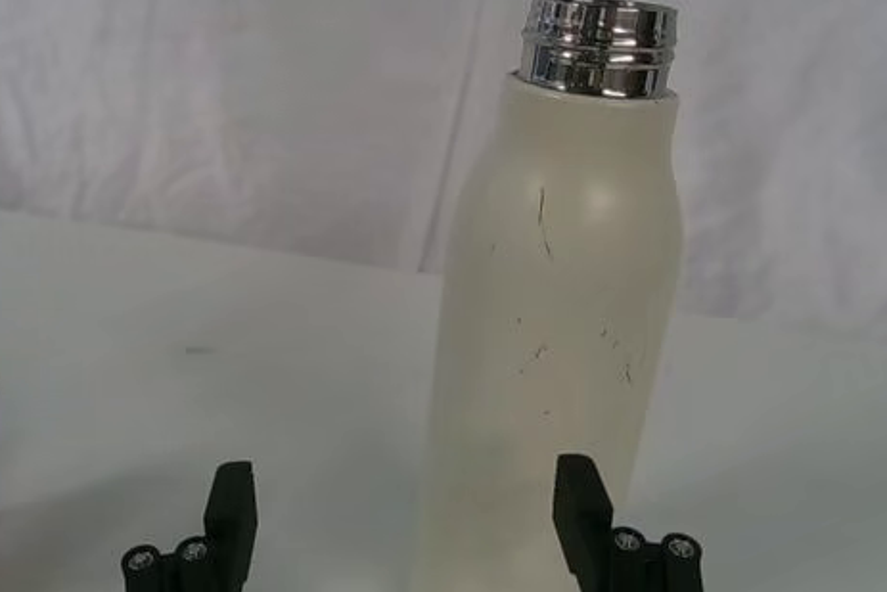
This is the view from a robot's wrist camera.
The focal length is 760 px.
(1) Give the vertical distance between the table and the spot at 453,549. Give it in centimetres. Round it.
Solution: 6 centimeters
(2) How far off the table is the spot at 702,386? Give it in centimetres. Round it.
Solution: 0 centimeters
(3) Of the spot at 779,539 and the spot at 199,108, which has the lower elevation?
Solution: the spot at 779,539
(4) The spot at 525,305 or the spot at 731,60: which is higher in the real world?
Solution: the spot at 731,60
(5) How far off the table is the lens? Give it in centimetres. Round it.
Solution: 24 centimeters
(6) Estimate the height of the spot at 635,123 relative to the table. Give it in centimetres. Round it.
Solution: 20 centimeters
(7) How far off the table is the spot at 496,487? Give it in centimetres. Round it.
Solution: 9 centimeters
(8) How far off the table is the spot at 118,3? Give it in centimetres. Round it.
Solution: 18 centimeters
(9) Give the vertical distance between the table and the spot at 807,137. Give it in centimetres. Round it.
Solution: 12 centimeters
